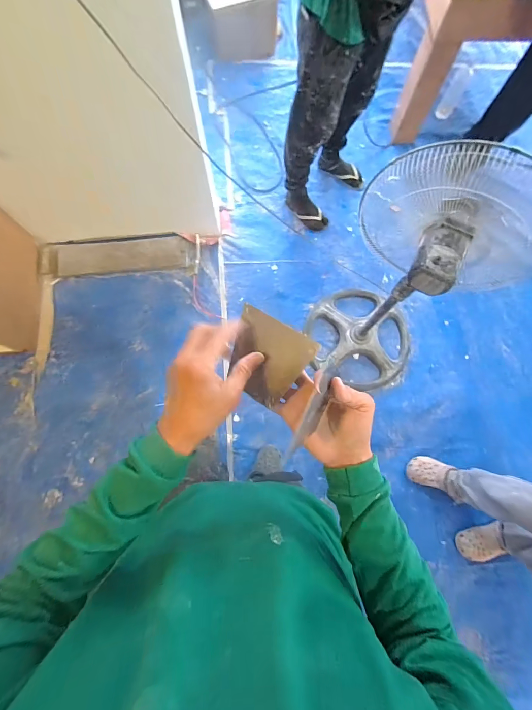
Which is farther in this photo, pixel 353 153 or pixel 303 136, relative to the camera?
pixel 353 153

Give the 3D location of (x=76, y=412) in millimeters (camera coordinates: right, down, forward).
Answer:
(-832, 253, 1458)

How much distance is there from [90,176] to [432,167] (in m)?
1.565

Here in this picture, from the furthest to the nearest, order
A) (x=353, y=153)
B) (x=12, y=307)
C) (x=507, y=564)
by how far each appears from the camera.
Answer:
(x=353, y=153)
(x=12, y=307)
(x=507, y=564)

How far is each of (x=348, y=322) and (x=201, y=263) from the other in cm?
73.9

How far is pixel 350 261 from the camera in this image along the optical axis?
162.1 cm

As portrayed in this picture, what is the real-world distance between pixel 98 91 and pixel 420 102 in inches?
57.12

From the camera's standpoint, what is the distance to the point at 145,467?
0.324 m

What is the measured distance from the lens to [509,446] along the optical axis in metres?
1.456

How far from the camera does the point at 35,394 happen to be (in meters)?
1.463

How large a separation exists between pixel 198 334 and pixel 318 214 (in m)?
1.491

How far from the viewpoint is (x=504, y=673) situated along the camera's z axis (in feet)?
4.107

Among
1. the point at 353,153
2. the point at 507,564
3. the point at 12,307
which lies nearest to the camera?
the point at 507,564

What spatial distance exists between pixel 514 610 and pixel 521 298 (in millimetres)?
1297

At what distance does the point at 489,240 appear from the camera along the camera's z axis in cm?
163.3

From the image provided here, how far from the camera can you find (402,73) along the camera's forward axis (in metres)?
1.684

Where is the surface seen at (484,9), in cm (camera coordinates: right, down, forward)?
(83.7, -132.2, 127.3)

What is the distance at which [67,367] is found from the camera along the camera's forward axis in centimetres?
149.0

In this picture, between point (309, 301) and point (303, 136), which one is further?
point (309, 301)

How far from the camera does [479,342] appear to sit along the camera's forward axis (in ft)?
5.037

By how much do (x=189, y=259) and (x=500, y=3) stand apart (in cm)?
154.7

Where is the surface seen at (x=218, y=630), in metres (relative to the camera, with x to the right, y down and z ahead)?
(-0.037, 0.213, 0.257)

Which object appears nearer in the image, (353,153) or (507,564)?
(507,564)
